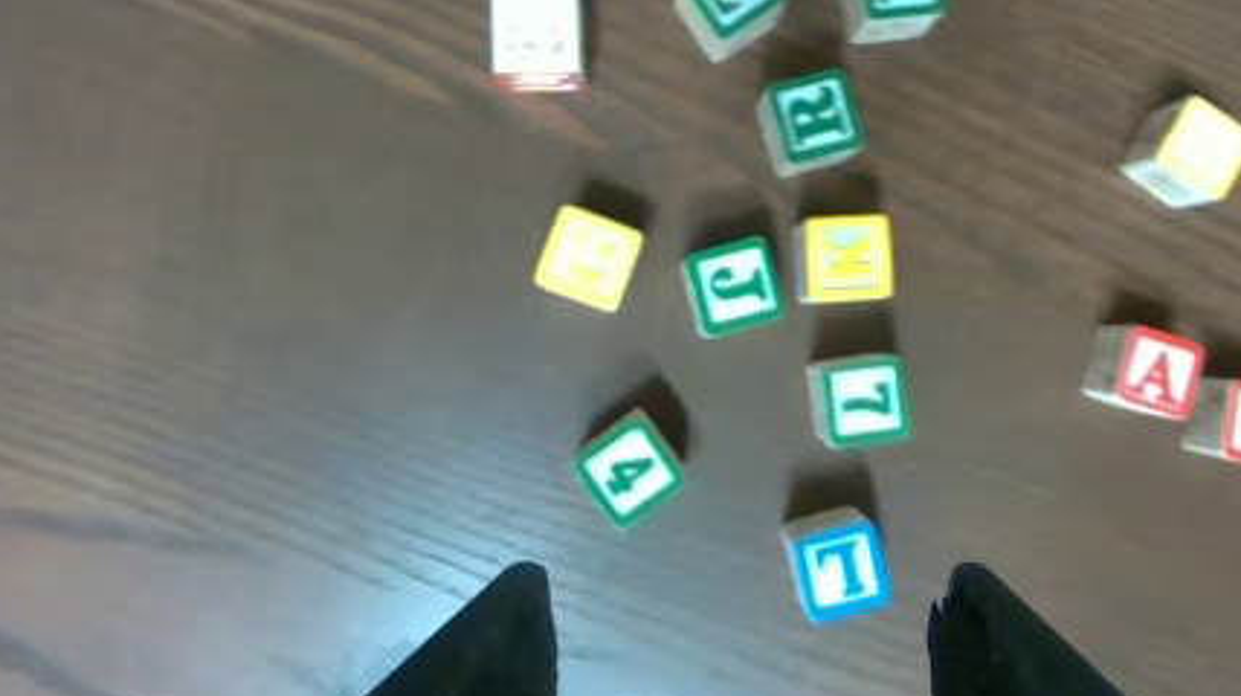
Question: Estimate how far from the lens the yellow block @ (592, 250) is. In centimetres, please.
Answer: Looks like 33.1cm.

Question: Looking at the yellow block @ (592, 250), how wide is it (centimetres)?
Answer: Best guess: 3.1cm.

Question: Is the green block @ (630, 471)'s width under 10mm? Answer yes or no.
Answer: No.

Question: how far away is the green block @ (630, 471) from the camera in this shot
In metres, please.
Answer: 0.328m.

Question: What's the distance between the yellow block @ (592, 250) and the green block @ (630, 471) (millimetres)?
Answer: My estimate is 78mm.

